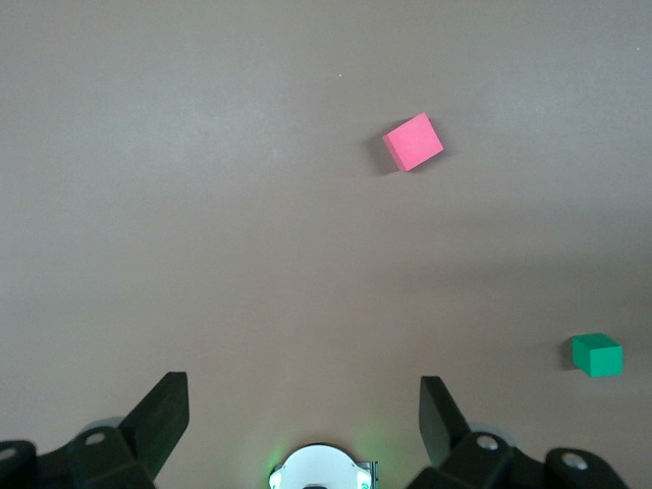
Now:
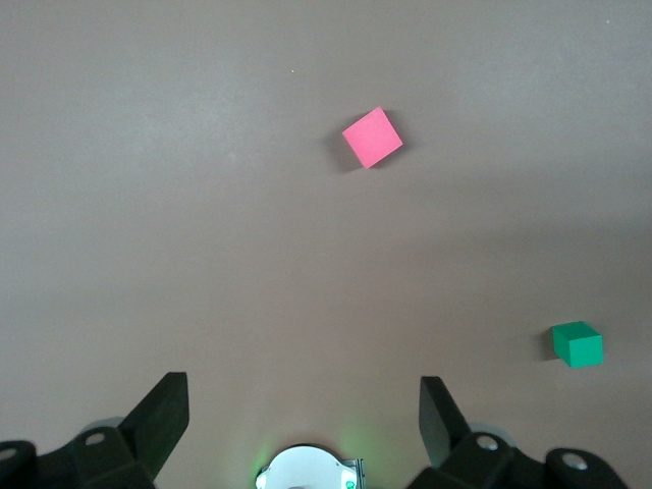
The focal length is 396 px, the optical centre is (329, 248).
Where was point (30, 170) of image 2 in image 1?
[75, 154]
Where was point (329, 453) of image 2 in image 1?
[345, 453]
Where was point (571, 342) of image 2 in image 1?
[591, 352]
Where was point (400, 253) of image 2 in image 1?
[430, 256]
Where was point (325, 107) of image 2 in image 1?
[368, 111]
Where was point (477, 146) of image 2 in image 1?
[510, 157]
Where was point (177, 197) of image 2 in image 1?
[218, 188]
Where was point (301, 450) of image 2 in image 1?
[316, 449]
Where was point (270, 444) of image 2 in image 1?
[285, 443]
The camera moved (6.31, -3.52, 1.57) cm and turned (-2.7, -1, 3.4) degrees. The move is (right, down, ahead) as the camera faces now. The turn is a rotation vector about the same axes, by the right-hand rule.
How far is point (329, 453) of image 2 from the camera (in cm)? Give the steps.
Same point in image 1: (345, 453)
Lens distortion: small
Without the rotation = (345, 453) rotated by (2.7, 1, -3.4) degrees = (363, 429)
Shift in x = 363 - 329 = 34 px
Pixels from centre = 363 - 329 = 34 px
Depth = (focal length * move right - pixels from centre * move ahead) / shift = (396 * 6.31 - 34 * 1.57) / 34 = (2498.76 - 53.38) / 34 = 2445.38 / 34 = 71.9 cm
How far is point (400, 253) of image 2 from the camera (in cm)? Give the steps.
Same point in image 1: (430, 256)
Lens distortion: small
Without the rotation = (430, 256) rotated by (2.7, 1, -3.4) degrees = (437, 231)
Shift in x = 437 - 400 = 37 px
Pixels from centre = 437 - 329 = 108 px
Depth = (focal length * move right - pixels from centre * move ahead) / shift = (396 * 6.31 - 108 * 1.57) / 37 = (2498.76 - 169.56) / 37 = 2329.2 / 37 = 63.0 cm
